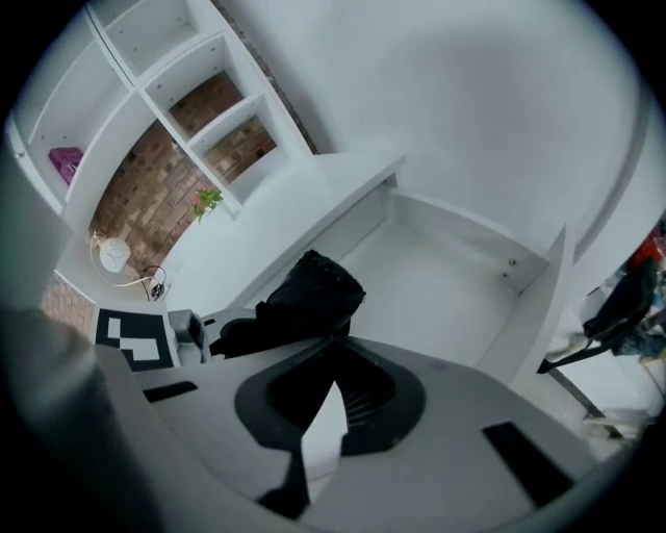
Give me the depth of the drawer floor at (446, 280). (Unit: inches)
Answer:
Approx. 8.5 inches.
Is the spot at pixel (222, 295) farther from the camera than the small plant at (207, 198), or is it the other way around?
Answer:
The small plant at (207, 198).
Depth reading at the spot at pixel (327, 179)? (Unit: inches)
Answer:
Approx. 11.4 inches.
What is the distance between the camera and the spot at pixel (327, 119)? (Unit: inches)
Answer:
Approx. 19.7 inches.
Tell me how far into the scene the spot at pixel (200, 209) sits, measured from the camera. (Unit: inches)
Answer:
Approx. 14.8 inches.
What's the camera depth reading for the spot at pixel (213, 238)? (Unit: inches)
Answer:
Approx. 17.3 inches.
